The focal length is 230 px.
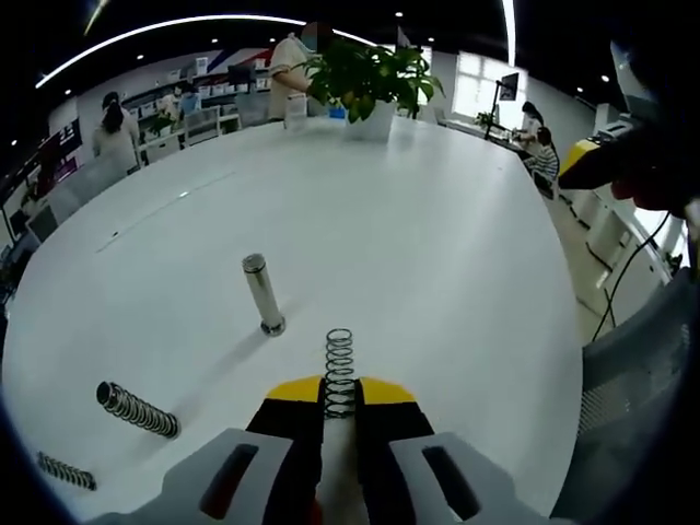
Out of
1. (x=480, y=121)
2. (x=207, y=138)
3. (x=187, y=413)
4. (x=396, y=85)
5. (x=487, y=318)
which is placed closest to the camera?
(x=187, y=413)

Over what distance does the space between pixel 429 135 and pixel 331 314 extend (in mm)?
987

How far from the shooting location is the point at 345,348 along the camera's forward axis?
139 mm

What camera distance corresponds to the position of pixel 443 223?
0.836 feet

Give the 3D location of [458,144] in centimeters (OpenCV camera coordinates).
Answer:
(46.7, -52.0, 75.2)

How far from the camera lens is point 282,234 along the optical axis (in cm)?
22.4

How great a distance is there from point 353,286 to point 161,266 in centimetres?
19.7

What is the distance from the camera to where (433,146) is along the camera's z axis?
63.0 centimetres

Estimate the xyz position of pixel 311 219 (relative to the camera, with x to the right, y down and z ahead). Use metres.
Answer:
(-0.036, -0.058, 0.246)

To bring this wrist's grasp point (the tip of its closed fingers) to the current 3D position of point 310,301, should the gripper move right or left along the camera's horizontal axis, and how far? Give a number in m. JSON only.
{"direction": "left", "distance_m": 0.028}

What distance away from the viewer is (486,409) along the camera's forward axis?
0.104m

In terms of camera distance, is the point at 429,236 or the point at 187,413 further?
the point at 429,236

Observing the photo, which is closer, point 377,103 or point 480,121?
point 377,103

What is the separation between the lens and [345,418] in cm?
10.6

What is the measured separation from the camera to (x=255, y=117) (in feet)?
6.029

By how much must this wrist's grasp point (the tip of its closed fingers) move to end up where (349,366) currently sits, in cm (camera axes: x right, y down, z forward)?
(0.0, -0.3, 1.4)

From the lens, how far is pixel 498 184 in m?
0.416

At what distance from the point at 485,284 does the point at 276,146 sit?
577 mm

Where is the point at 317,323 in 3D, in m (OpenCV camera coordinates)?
(-0.018, 0.034, 0.151)

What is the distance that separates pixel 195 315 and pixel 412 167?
43.2 cm

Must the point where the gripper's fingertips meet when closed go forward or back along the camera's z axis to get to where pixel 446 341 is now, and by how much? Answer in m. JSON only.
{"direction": "forward", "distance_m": 0.026}

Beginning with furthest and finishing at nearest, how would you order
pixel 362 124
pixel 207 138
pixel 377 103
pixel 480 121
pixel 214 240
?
1. pixel 480 121
2. pixel 207 138
3. pixel 362 124
4. pixel 377 103
5. pixel 214 240

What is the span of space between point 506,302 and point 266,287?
0.193 metres

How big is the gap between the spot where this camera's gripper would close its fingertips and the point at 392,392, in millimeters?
33

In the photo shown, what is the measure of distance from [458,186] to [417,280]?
0.919ft

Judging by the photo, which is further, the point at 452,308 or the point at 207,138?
the point at 207,138

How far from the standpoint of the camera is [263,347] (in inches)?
5.33
